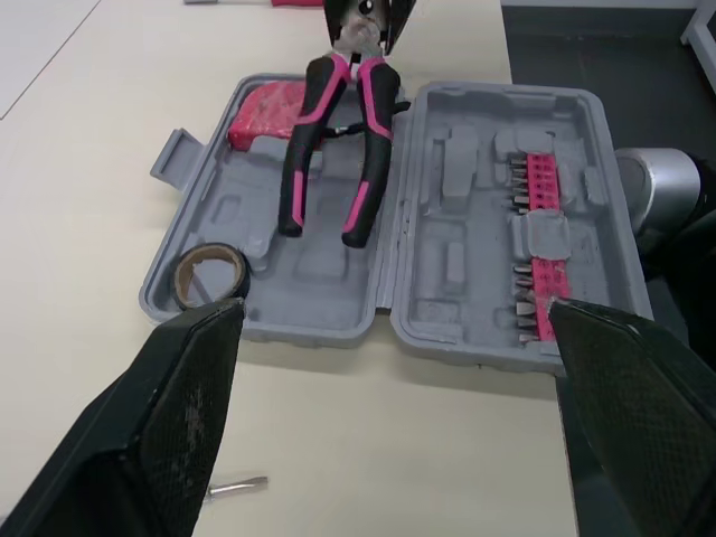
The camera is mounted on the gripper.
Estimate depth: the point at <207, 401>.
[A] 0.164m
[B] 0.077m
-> [B] 0.077m
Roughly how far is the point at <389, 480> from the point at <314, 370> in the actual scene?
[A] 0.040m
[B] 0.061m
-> [B] 0.061m
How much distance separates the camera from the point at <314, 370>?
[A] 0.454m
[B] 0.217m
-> [B] 0.217m
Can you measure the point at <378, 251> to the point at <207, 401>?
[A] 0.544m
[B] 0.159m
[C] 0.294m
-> [B] 0.159m
